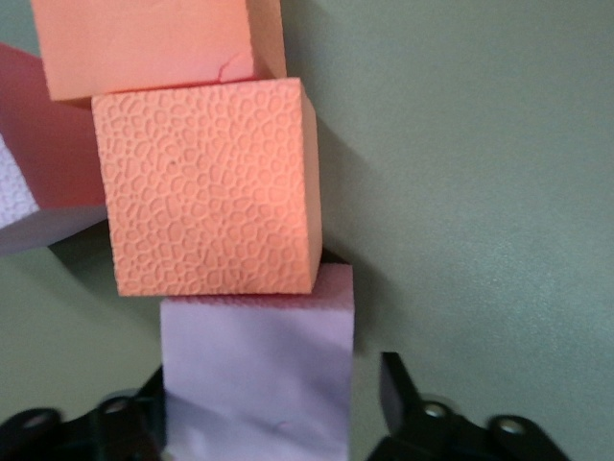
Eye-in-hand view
Question: If someone pokes the right side of the pale pink block at (259, 365) from the camera's perspective, does it slide farther or closer with respect to the pink foam cube at (52, 192)?
Answer: Closer.

Question: Tapping the pink foam cube at (52, 192) on its left side as the camera sees it: will that move the pink foam cube at (52, 192) away from the pale pink block at (259, 365)?
Answer: No.

